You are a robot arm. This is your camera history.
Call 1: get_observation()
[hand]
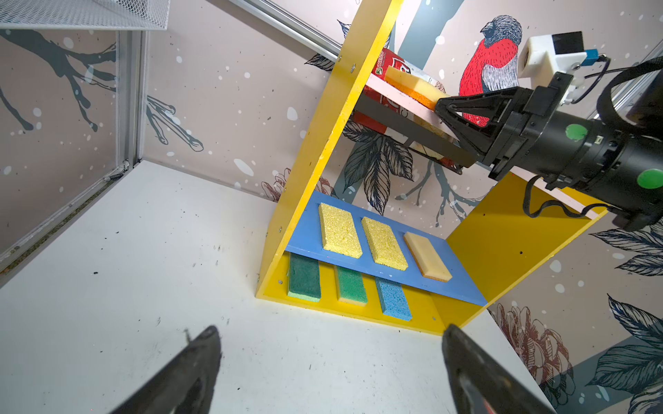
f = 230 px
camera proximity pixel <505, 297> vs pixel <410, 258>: pixel <410, 258>
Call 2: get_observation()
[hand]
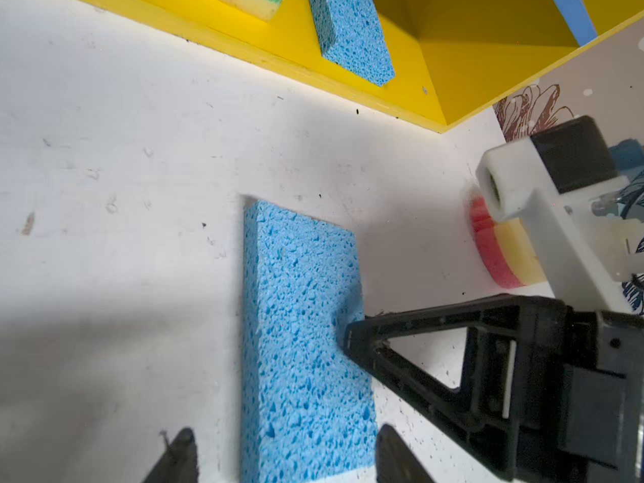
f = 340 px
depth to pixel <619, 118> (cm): 59
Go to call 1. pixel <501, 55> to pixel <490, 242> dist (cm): 47
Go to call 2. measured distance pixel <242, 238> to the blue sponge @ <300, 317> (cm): 5
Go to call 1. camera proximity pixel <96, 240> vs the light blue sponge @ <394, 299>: pixel <96, 240>
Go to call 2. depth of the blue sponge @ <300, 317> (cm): 17
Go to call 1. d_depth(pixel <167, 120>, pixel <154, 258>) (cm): 17
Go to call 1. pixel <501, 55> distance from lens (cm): 62
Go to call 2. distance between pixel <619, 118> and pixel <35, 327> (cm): 77
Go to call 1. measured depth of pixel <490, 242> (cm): 58
